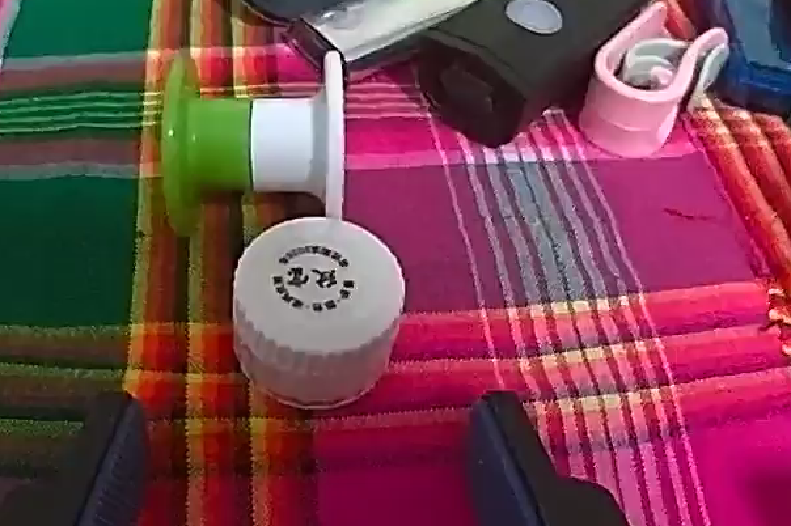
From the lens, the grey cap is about 12 cm away.
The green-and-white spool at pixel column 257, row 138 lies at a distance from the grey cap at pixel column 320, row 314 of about 4 cm.
